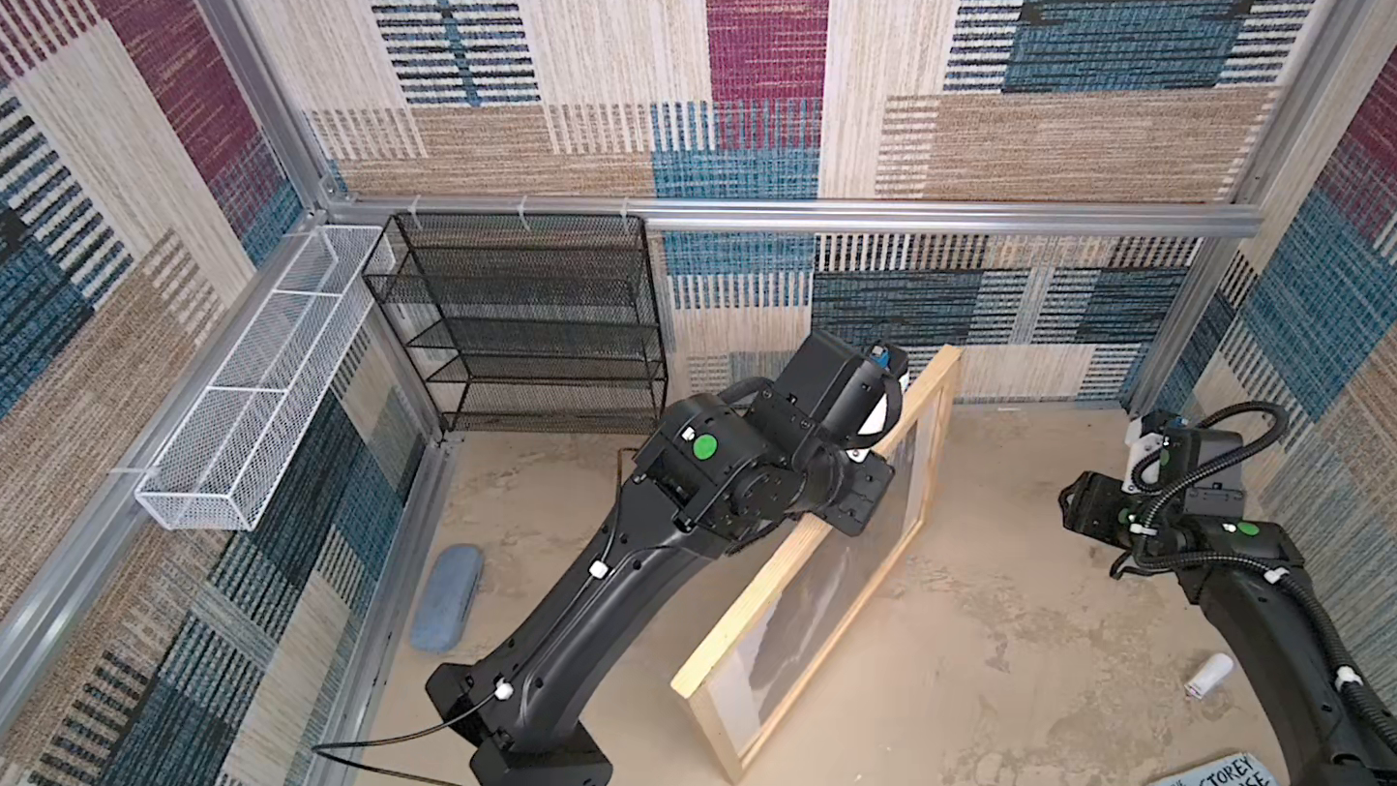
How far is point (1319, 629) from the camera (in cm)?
50.8
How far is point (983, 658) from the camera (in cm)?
94.9
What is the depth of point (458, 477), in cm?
116.7
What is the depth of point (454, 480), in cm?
116.4
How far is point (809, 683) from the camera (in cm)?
90.7
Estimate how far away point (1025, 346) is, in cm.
119.3
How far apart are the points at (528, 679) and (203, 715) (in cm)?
54.2
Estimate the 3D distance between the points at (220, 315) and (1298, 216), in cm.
125.0
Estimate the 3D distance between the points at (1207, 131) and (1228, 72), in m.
0.070
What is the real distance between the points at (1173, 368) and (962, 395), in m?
0.328
